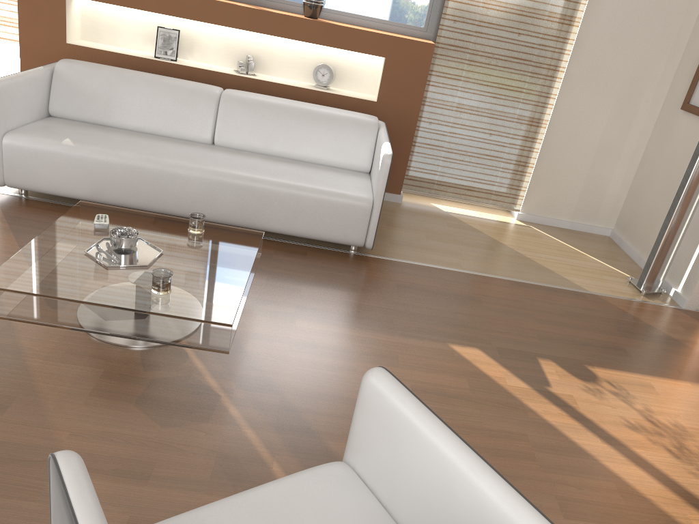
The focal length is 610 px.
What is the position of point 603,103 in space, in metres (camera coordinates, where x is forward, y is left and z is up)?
(4.55, -1.91, 1.19)

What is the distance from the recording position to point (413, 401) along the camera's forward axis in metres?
1.38

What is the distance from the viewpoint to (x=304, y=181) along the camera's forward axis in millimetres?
3579

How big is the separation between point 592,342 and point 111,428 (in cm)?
242

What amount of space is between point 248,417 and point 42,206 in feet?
6.92

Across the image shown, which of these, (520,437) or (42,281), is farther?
(520,437)

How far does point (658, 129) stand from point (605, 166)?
0.45 m

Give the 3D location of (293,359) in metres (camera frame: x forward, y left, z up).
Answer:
(2.59, 0.24, -0.42)

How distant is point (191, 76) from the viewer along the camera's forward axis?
4.38m

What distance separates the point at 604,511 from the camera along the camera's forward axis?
211cm

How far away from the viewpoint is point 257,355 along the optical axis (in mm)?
2567

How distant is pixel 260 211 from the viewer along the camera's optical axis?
354 centimetres

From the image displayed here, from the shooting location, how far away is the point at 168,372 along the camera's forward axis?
7.75ft

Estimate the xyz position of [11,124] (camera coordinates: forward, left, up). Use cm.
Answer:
(346, 193, 79)

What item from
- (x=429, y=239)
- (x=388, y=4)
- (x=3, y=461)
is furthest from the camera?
(x=388, y=4)

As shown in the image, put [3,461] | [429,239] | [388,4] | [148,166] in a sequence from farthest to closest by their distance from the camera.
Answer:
[388,4], [429,239], [148,166], [3,461]

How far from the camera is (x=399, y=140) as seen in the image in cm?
458

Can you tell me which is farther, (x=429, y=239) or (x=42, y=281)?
(x=429, y=239)

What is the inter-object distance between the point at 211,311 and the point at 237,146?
1956 millimetres

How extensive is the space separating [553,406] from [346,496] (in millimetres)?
1478

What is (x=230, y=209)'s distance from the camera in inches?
139

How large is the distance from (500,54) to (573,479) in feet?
10.4

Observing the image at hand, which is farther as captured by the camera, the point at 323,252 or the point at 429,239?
the point at 429,239
